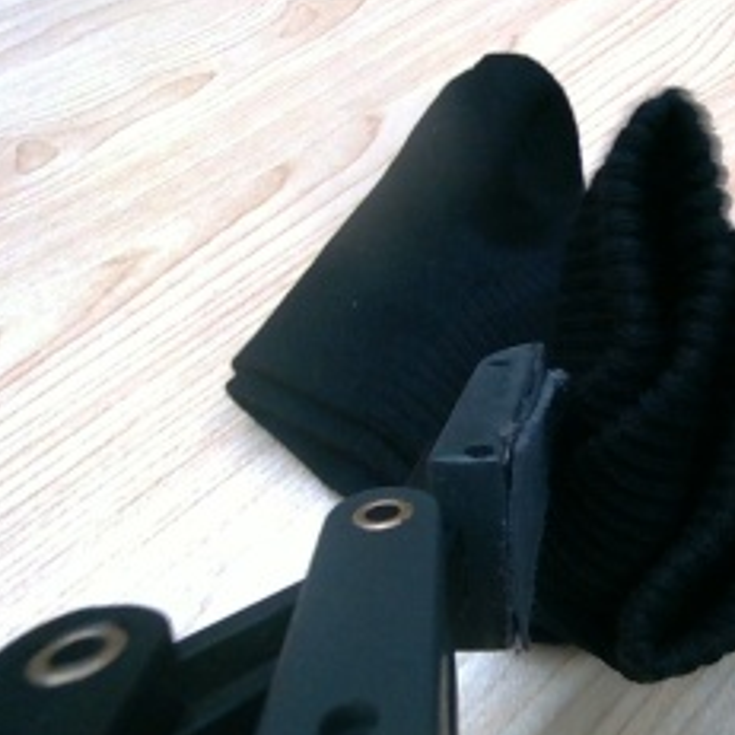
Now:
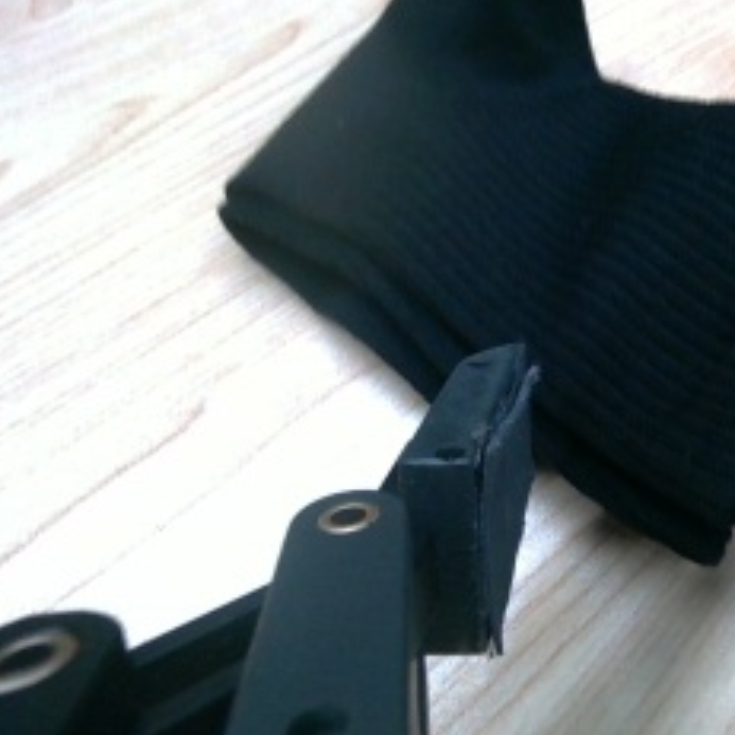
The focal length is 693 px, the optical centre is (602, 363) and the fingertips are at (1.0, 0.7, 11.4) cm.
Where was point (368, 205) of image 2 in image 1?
[385, 392]
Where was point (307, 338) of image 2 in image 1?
[315, 513]
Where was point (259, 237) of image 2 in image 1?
[271, 417]
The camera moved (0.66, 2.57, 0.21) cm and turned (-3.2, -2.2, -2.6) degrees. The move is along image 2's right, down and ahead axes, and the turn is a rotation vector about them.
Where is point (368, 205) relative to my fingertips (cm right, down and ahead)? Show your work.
Same point in image 1: (385, 392)
Lens distortion: small
Without the rotation = (385, 392) rotated by (3.2, 2.2, 2.6) degrees = (414, 344)
Shift in y = 344 - 205 = 139 px
Pixels from centre = 344 - 363 = -19 px
Depth = (focal length · move down - pixels from centre · move ahead) / shift = (693 · 2.57 - (-19) · 0.21) / 139 = (1781.01 - (-3.99)) / 139 = 1785 / 139 = 12.8 cm
Right of the camera = (x - centre x) · depth / focal length = (368 - 602) · 12.8 / 693 = -4.3 cm
Down from the camera = (y - centre y) · depth / focal length = (205 - 363) · 12.8 / 693 = -2.9 cm
From the fingertips = (right, down, depth) - fingertips = (-4.3, -2.9, 12.8) - (1.0, 0.7, 11.4) = (-5.3, -3.6, 1.4) cm
Is that point where the fingertips would close? no
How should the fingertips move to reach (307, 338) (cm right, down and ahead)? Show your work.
Same point in image 1: (315, 513)
Lens distortion: small
Without the rotation = (315, 513) rotated by (3.2, 2.2, 2.6) degrees = (343, 459)
Shift in y = 459 - 338 = 121 px
Pixels from centre = 459 - 363 = 96 px
Depth = (focal length · move down - pixels from centre · move ahead) / shift = (693 · 2.57 - 96 · 0.21) / 121 = (1781.01 - 20.16) / 121 = 1760.85 / 121 = 14.6 cm
Right of the camera = (x - centre x) · depth / focal length = (307 - 602) · 14.6 / 693 = -6.2 cm
Down from the camera = (y - centre y) · depth / focal length = (338 - 363) · 14.6 / 693 = -0.5 cm
From the fingertips = (right, down, depth) - fingertips = (-6.2, -0.5, 14.6) - (1.0, 0.7, 11.4) = (-7.2, -1.2, 3.2) cm
Is that point where the fingertips would close? no
